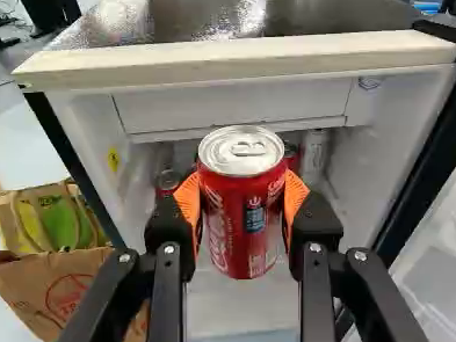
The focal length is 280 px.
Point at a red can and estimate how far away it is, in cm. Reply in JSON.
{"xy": [243, 166], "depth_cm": 16.5}
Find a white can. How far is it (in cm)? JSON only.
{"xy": [315, 145], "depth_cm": 57.8}
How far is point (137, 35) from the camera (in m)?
0.316
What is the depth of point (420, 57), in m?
0.275
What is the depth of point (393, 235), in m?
0.433
